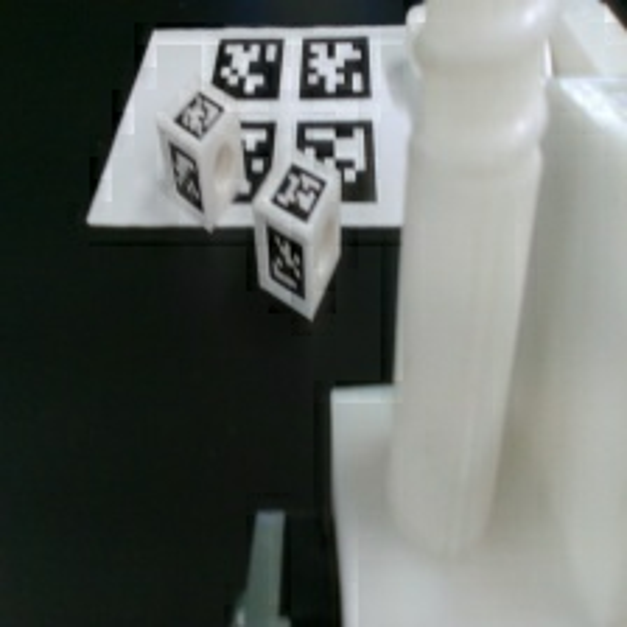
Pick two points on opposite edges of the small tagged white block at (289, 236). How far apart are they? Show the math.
Actual span ≈ 4.1 cm
Edges: (256, 236), (340, 236)
Span in the image = 340 − 256 = 84 px
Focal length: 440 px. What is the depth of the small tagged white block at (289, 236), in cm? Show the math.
Distance from the camera = focal length × actual span / span in the image = 440 × 4.1 / 84 = 21.5 cm
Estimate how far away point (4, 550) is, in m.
0.168
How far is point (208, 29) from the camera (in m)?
0.336
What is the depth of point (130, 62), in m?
0.319
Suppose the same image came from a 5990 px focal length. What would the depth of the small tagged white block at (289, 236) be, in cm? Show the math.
Distance from the camera = focal length × actual span / span in the image = 5990 × 4.1 / 84 = 292.4 cm
